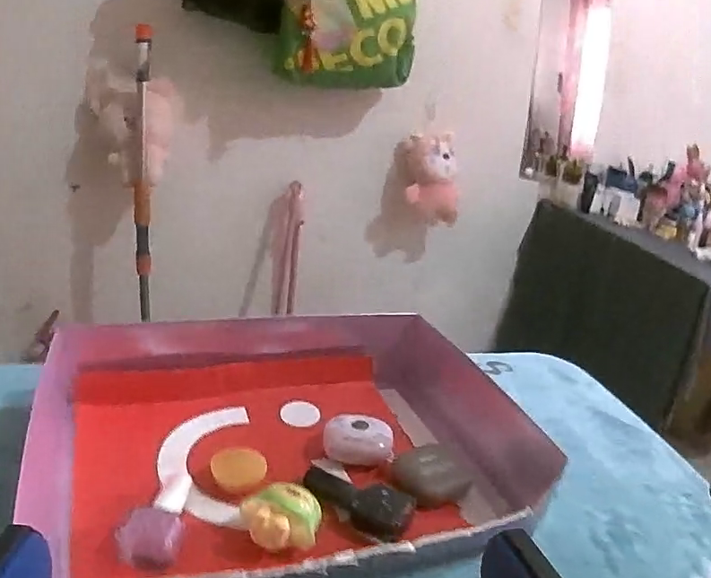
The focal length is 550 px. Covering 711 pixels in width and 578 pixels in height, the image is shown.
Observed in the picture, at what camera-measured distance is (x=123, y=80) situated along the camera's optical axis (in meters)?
1.108

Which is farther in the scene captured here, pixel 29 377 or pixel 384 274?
pixel 384 274

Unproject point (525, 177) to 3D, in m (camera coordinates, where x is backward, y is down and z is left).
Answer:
(-1.624, -0.350, -0.525)

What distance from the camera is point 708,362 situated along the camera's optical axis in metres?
1.170

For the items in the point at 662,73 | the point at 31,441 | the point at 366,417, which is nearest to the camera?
the point at 31,441

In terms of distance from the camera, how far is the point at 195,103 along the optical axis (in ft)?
3.997

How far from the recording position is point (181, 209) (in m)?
1.294

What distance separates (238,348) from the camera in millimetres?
443

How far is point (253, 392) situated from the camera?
445 millimetres

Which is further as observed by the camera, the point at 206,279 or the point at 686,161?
the point at 686,161

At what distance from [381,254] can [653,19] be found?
1340mm

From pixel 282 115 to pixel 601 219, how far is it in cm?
94.6

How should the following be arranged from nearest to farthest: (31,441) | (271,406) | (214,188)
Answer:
1. (31,441)
2. (271,406)
3. (214,188)

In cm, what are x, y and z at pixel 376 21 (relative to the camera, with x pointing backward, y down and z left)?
(-112.0, -59.0, -6.5)

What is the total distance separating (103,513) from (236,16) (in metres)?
1.099

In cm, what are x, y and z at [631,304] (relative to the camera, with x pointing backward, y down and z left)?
(-128.6, 1.5, -70.5)

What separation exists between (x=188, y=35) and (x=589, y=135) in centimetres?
123.5

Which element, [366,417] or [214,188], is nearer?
[366,417]

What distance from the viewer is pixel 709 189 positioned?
5.890 ft

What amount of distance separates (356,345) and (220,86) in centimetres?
96.1

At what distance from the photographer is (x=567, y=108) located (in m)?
1.588

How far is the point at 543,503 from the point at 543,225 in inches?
55.52

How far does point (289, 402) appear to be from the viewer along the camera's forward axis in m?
0.445
